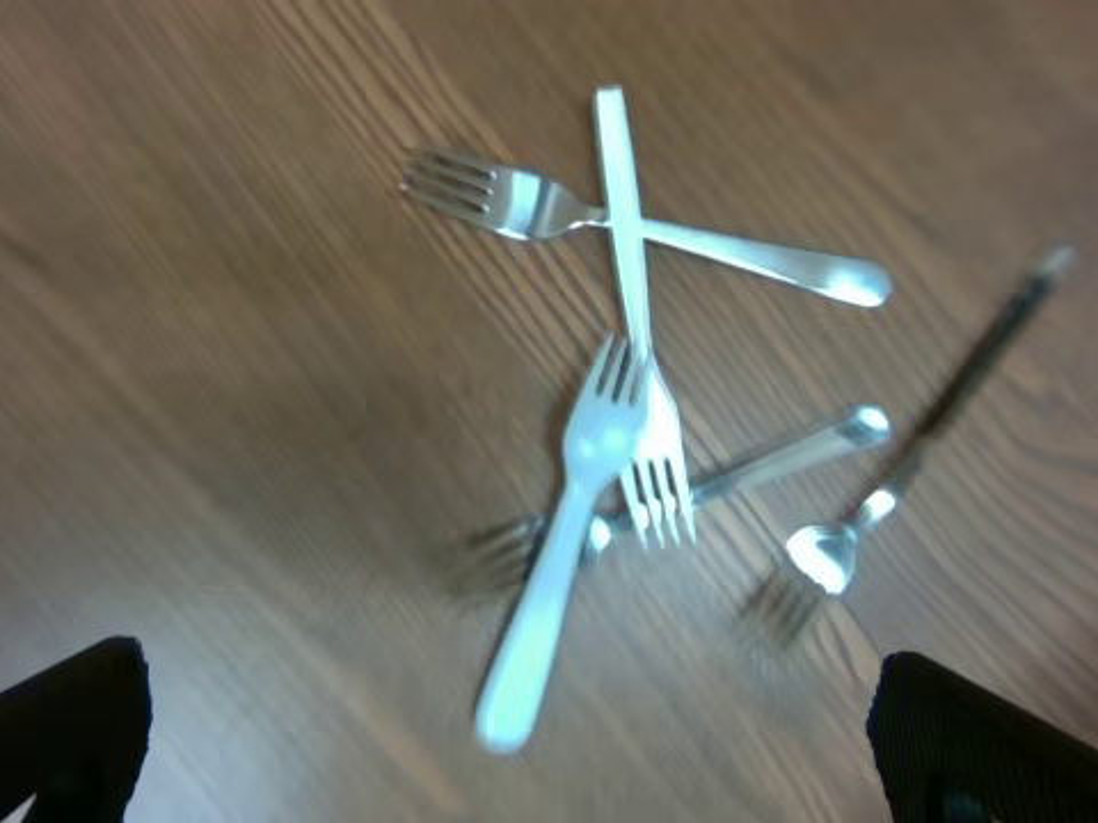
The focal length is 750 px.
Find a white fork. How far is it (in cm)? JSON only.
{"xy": [653, 478], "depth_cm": 28.5}
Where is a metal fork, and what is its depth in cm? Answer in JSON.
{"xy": [504, 197], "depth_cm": 28.4}
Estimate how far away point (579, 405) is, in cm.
26.7
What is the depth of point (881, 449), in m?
0.29
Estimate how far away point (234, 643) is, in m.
0.28
